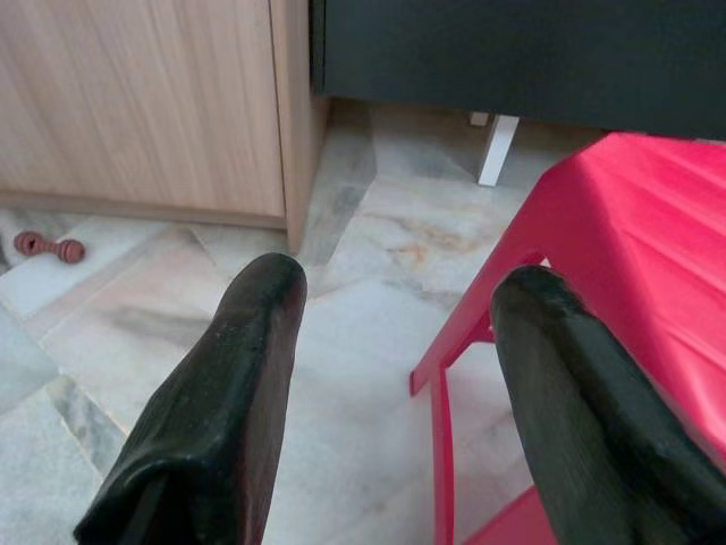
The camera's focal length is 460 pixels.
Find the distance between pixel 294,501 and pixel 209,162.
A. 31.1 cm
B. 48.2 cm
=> B
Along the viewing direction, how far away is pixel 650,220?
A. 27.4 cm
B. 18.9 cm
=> A
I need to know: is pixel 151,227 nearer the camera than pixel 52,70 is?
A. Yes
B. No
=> B
